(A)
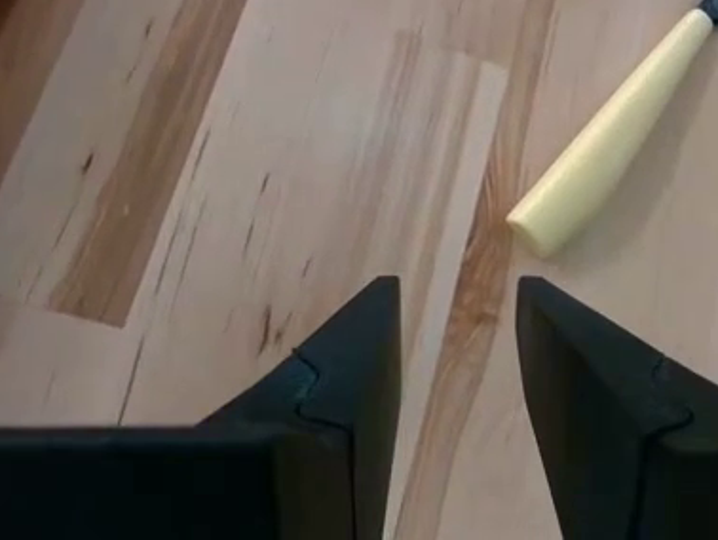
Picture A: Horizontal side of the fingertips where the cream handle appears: right
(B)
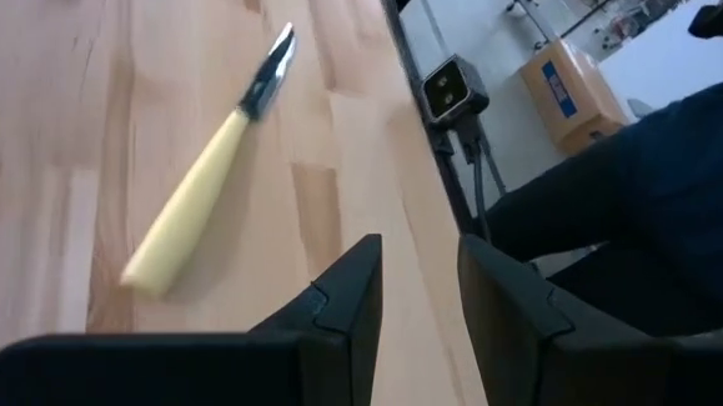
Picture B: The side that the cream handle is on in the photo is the left.
